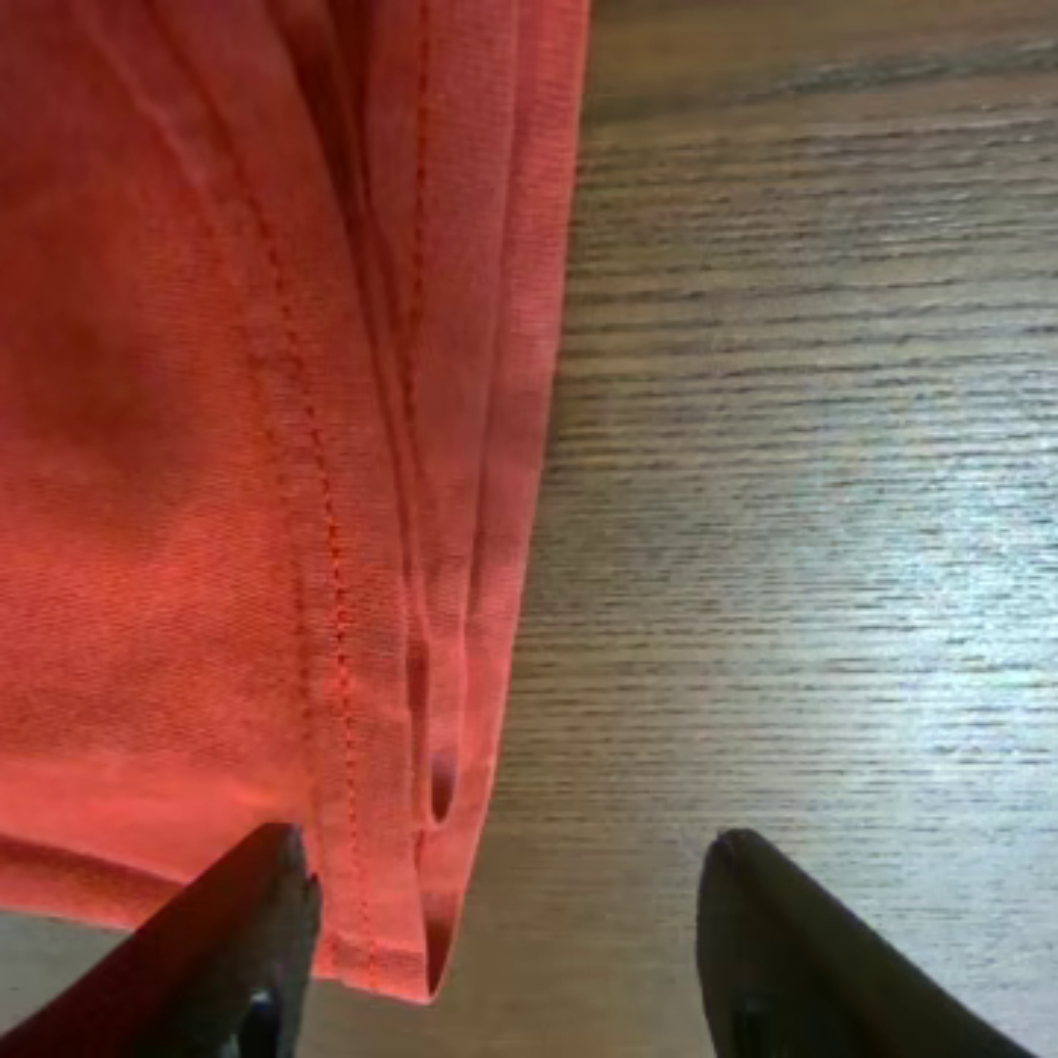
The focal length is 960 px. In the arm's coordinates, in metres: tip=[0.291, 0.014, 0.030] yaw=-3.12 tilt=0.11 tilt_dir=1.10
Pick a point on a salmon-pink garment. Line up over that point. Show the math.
Salmon-pink garment: at (72, 280)
Going straight down, the gripper lands at: (518, 647)
Offset right in the picture ≈ -0.051 m
Offset up in the picture ≈ 0.048 m
Picture right, in the arm's axes = (cos(yaw), sin(yaw)) = (cos(-3.12), sin(-3.12)) = (-1.000, -0.022)
Picture up, in the arm's axes = (-sin(yaw), cos(yaw)) = (0.022, -1.000)
Move = offset right × picture right + offset up × picture up = -0.051 × (-1.000, -0.022) + 0.048 × (0.022, -1.000) = (0.052, -0.047) m
New position = tip + move = (0.291, 0.014) + (0.052, -0.047) = (0.343, -0.033) m
Length of the move = √(0.052² + (-0.047)²) = 0.070 m
Already lined up (within 0.02 m)? 0.070 ≥ 0.02, so no
